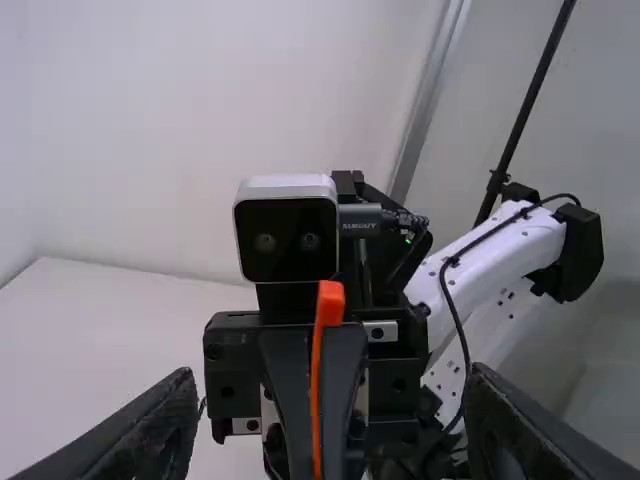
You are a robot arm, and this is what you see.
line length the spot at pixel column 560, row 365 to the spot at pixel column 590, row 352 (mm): 98
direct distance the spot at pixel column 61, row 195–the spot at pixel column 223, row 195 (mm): 350
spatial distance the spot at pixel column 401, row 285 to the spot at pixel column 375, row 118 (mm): 656
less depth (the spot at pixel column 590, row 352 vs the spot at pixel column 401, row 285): spot at pixel column 401, row 285
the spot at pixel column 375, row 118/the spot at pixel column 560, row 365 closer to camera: spot at pixel column 375, row 118
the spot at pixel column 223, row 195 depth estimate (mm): 896
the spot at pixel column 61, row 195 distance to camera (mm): 851
